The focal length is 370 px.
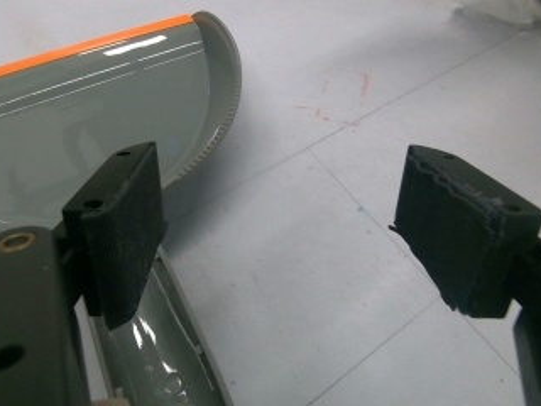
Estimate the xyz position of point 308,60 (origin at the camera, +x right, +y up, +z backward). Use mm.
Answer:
(23, 88, -227)

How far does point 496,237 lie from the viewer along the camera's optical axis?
7.7 cm

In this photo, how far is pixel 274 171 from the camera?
184 millimetres

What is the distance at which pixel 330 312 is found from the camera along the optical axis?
15.0 cm

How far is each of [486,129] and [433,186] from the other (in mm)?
138

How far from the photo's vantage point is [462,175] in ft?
0.30

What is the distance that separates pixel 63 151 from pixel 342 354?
6.41 inches

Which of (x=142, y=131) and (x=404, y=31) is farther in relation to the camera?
(x=404, y=31)

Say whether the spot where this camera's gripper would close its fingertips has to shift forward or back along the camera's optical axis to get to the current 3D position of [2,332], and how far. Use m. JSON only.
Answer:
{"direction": "back", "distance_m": 0.056}

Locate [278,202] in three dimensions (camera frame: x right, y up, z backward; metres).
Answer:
(0.003, 0.000, -0.175)

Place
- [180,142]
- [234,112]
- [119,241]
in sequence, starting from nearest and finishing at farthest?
[119,241], [234,112], [180,142]

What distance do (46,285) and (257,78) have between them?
181mm

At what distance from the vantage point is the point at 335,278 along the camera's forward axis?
0.515 feet

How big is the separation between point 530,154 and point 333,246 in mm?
121

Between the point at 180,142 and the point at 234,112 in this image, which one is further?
the point at 180,142

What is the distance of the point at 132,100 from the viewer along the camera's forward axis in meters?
0.20

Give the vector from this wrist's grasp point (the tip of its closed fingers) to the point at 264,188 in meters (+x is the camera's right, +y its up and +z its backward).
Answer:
(-0.004, 0.002, -0.071)

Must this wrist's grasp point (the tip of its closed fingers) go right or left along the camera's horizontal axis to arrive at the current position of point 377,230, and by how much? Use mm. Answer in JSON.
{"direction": "right", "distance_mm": 48}

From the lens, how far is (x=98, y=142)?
187 millimetres

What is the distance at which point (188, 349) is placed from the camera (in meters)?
0.14

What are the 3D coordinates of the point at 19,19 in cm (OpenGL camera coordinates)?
(-16.6, 12.1, -23.5)

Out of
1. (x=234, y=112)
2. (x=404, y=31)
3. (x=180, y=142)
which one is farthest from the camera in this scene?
(x=404, y=31)

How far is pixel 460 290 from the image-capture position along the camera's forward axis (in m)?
0.09

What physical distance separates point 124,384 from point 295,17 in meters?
0.23

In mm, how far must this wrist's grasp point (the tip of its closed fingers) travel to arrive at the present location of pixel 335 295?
68

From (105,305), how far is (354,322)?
3.97 inches

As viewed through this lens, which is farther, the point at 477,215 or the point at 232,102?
the point at 232,102
